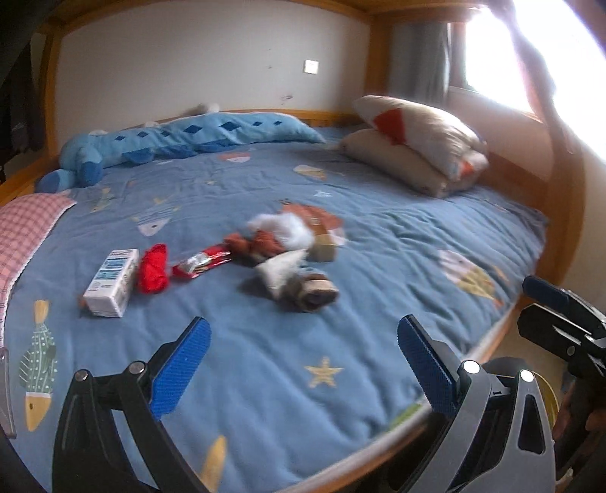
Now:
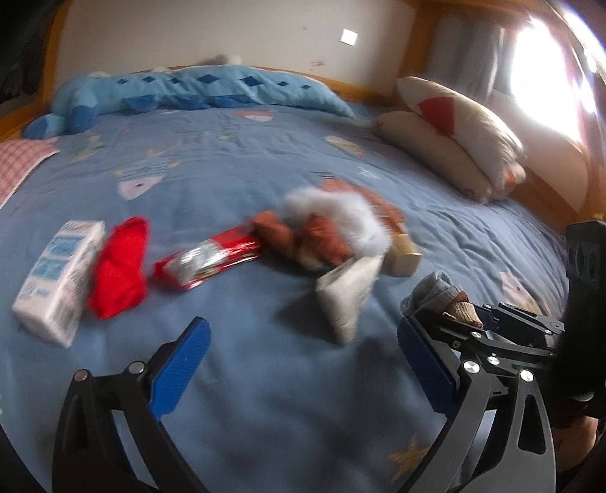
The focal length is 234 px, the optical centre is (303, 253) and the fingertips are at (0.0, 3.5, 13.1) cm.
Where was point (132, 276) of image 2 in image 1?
[161, 272]
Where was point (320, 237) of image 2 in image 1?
[262, 242]
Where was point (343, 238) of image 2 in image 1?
[276, 241]
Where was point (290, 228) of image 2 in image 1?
[247, 240]
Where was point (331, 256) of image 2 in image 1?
[270, 253]
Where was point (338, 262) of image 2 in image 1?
[273, 256]
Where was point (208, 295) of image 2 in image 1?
[203, 281]
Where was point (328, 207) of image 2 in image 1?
[270, 225]
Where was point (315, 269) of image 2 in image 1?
[260, 261]
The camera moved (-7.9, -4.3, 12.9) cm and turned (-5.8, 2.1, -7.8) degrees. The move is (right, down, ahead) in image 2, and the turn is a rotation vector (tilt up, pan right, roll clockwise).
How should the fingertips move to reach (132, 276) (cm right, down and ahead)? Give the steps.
In image 1: (161, 272)
Lens distortion: too large to triangulate
Depth ≈ 12.6 cm
Right of the camera ≈ -11.5 cm
Down from the camera ≈ 1.5 cm
Offset = (right, down, depth) - fingertips = (-11.5, 1.5, 12.6) - (0.0, 3.5, 13.1) = (-11.5, -2.0, -0.5) cm
Would closing now pinch that exact spot? no
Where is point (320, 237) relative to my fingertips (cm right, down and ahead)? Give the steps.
In image 1: (262, 242)
Lens distortion: small
Without the rotation = (262, 242) rotated by (5.8, -2.1, 7.8) degrees = (256, 212)
Shift in x = 256 - 320 = -64 px
Pixels from centre = 256 - 303 = -47 px
Depth = (focal length × move right - pixels from centre × move ahead) / shift = (234 × (-7.9) - (-47) × 12.9) / (-64) = (-1848.6 - (-606.3)) / (-64) = -1242.3 / (-64) = 19.4 cm
Right of the camera = (x - centre x) × depth / focal length = (320 - 303) × 19.4 / 234 = 1.4 cm
Down from the camera = (y - centre y) × depth / focal length = (237 - 253) × 19.4 / 234 = -1.3 cm
Offset = (right, down, depth) - fingertips = (1.4, -1.3, 19.4) - (0.0, 3.5, 13.1) = (1.4, -4.8, 6.3) cm
Would closing now pinch that exact spot? no
